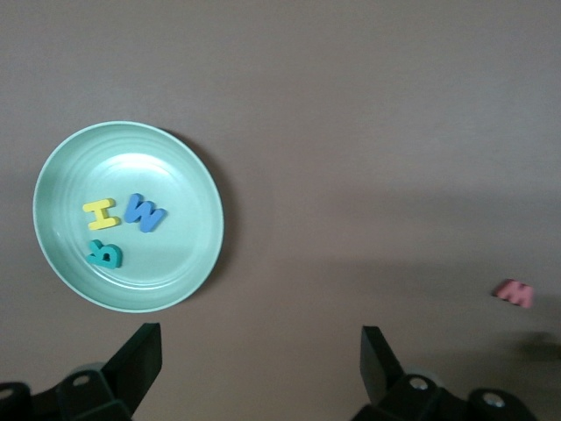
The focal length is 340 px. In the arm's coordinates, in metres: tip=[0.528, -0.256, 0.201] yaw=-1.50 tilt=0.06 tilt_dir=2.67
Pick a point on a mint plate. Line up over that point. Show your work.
Mint plate: at (197, 263)
Where the gripper would land: (279, 244)
Gap right in the picture ≈ -0.088 m
Gap up in the picture ≈ -0.017 m
Picture right, in the arm's axes = (cos(yaw), sin(yaw)) = (cos(-1.50), sin(-1.50)) = (0.071, -0.997)
Picture up, in the arm's axes = (-sin(yaw), cos(yaw)) = (0.997, 0.071)
Move = gap right × picture right + gap up × picture up = -0.088 × (0.071, -0.997) + (-0.017) × (0.997, 0.071) = (-0.023, 0.087) m
New position = tip + move = (0.528, -0.256) + (-0.023, 0.087) = (0.505, -0.169) m
Length of the move = √((-0.023)² + 0.087²) = 0.090 m
Already lined up (within 0.02 m)? 0.090 ≥ 0.02, so no
